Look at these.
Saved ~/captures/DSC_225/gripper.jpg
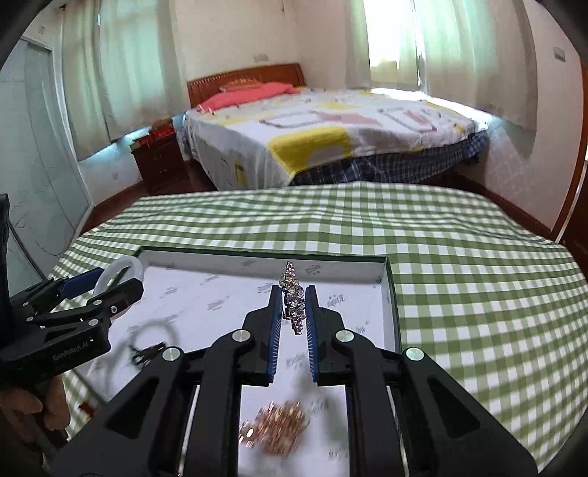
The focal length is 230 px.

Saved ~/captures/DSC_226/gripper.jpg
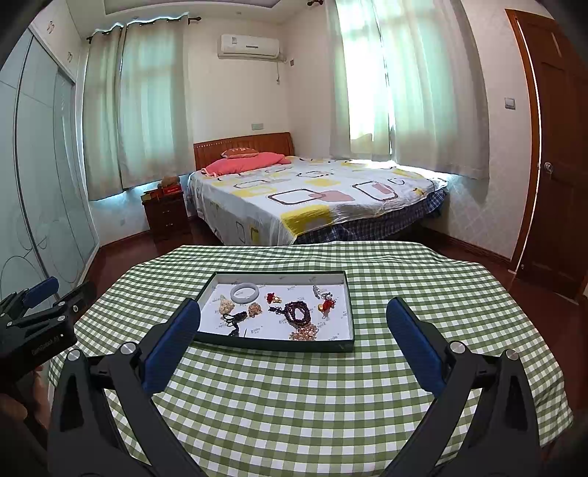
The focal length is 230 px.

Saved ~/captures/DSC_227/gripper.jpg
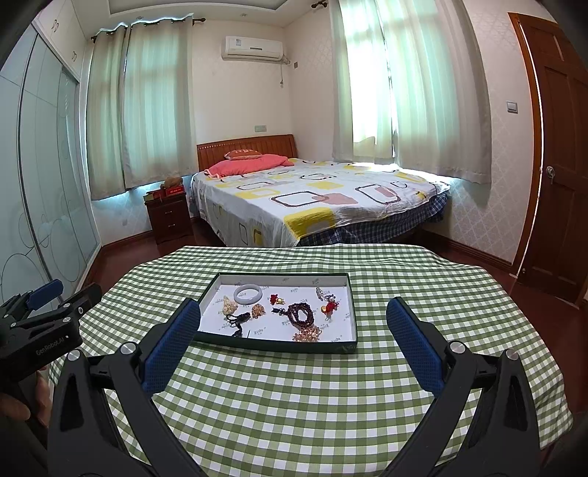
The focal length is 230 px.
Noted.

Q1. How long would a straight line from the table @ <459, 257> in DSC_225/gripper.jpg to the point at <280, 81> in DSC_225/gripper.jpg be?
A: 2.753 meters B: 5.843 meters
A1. A

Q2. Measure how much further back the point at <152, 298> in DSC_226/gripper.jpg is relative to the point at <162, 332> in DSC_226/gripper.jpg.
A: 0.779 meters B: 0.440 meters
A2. B

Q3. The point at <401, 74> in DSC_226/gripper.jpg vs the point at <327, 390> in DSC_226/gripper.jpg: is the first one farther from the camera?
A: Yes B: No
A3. A

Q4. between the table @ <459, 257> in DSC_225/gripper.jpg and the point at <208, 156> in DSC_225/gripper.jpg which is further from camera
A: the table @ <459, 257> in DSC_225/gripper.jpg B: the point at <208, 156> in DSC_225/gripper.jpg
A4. B

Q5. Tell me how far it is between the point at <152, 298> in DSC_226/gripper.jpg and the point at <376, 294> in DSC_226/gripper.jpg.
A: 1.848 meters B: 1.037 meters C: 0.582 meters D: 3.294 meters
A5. C

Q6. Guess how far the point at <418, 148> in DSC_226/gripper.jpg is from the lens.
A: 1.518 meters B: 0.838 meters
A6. A

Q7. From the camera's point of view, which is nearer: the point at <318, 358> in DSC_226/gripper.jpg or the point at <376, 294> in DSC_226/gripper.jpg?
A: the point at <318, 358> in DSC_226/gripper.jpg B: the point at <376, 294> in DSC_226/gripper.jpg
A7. A

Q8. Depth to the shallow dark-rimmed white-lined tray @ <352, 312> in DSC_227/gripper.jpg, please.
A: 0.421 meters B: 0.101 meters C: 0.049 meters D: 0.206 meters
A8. A

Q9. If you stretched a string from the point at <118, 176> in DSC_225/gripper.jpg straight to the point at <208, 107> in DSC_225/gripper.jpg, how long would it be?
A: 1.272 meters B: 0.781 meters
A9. A

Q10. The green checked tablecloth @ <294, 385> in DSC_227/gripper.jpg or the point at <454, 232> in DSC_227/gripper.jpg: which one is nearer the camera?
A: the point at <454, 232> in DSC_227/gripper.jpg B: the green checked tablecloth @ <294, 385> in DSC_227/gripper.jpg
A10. B

